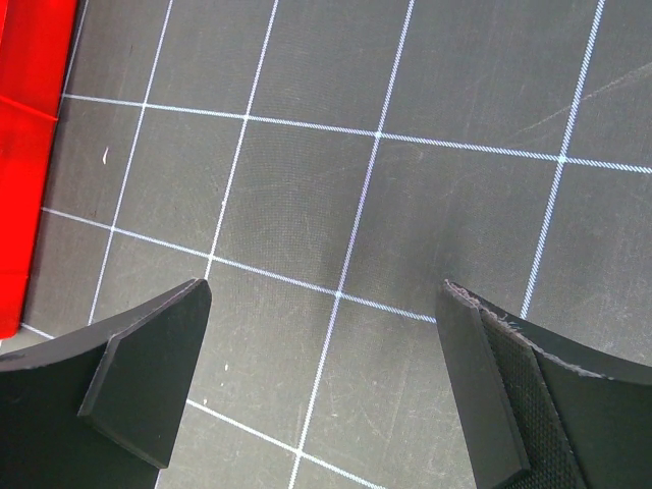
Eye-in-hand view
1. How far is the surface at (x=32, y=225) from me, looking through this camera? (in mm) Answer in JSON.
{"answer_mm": 361}
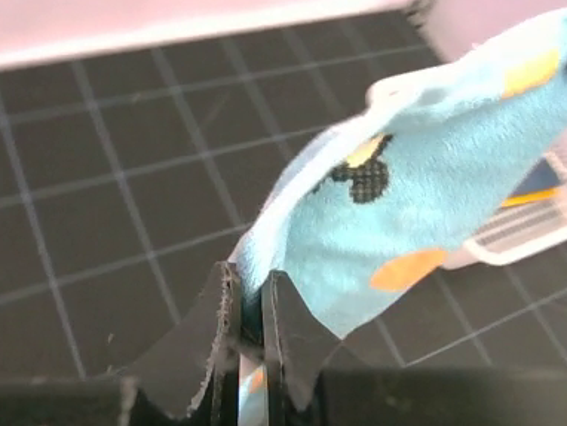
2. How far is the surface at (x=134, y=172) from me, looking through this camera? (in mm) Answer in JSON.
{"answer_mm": 676}
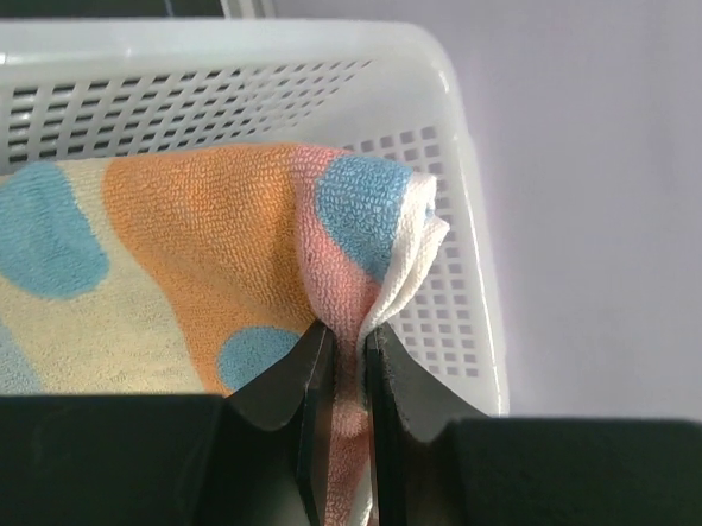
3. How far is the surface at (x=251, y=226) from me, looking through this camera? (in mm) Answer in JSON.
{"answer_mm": 126}
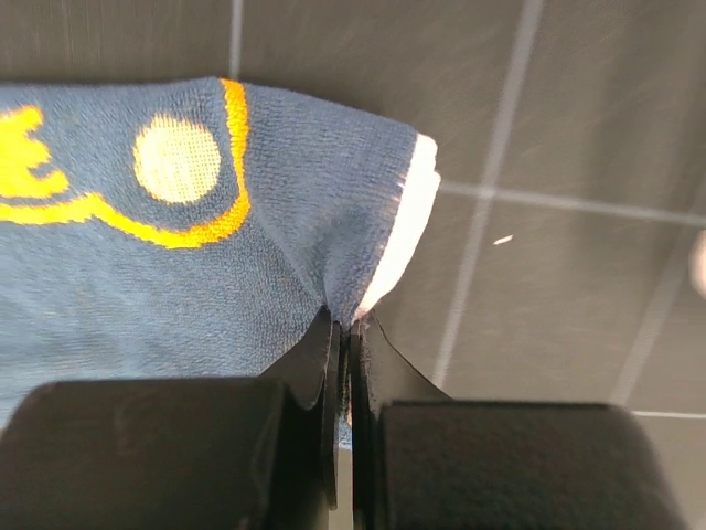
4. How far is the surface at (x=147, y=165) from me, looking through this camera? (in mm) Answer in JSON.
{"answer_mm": 143}
